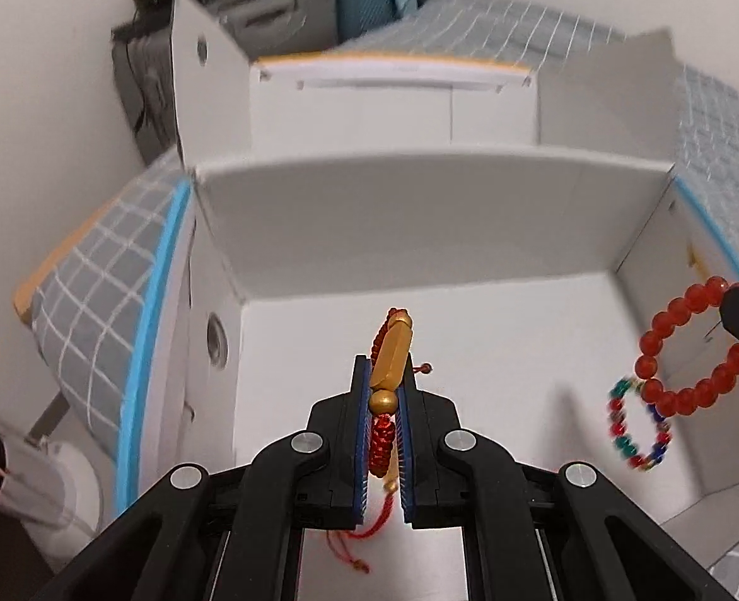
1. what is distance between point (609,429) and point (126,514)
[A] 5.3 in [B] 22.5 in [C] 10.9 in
[C]
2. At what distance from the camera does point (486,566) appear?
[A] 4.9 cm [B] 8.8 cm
[A]
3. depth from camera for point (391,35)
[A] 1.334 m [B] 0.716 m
[B]
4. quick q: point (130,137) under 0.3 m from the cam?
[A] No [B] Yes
[A]
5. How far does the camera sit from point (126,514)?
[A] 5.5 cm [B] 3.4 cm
[A]
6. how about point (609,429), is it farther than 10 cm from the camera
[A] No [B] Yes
[B]
